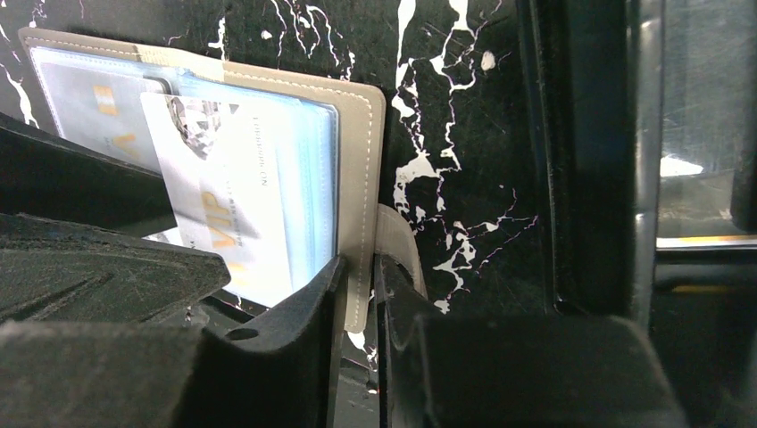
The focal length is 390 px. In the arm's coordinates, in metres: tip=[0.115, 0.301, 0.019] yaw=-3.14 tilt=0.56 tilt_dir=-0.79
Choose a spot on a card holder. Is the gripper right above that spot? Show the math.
Card holder: at (358, 102)
Spot straight below the gripper: (359, 263)
Gap right in the image ~ 0.001 m
Gap up in the image ~ 0.061 m
Image right, in the arm's axes = (cos(yaw), sin(yaw)) = (cos(-3.14), sin(-3.14)) = (-1.000, -0.002)
Image up, in the arm's axes = (-sin(yaw), cos(yaw)) = (0.002, -1.000)
Move = gap right * image right + gap up * image up = 0.001 * (-1.000, -0.002) + 0.061 * (0.002, -1.000) = (-0.001, -0.061) m
New position = tip + move = (0.115, 0.301) + (-0.001, -0.061) = (0.114, 0.240) m
Distance to move = sqrt((-0.001)**2 + (-0.061)**2) = 0.061 m
Lined up (within 0.02 m)? 0.061 >= 0.02, so no
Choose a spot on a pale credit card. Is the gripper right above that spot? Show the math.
Pale credit card: at (213, 140)
Spot straight below the gripper: (359, 263)
Gap right in the image ~ -0.052 m
Gap up in the image ~ 0.045 m
Image right, in the arm's axes = (cos(yaw), sin(yaw)) = (cos(-3.14), sin(-3.14)) = (-1.000, -0.002)
Image up, in the arm's axes = (-sin(yaw), cos(yaw)) = (0.002, -1.000)
Move = gap right * image right + gap up * image up = -0.052 * (-1.000, -0.002) + 0.045 * (0.002, -1.000) = (0.052, -0.045) m
New position = tip + move = (0.115, 0.301) + (0.052, -0.045) = (0.167, 0.256) m
Distance to move = sqrt(0.052**2 + (-0.045)**2) = 0.069 m
Lined up (within 0.02 m)? 0.069 >= 0.02, so no
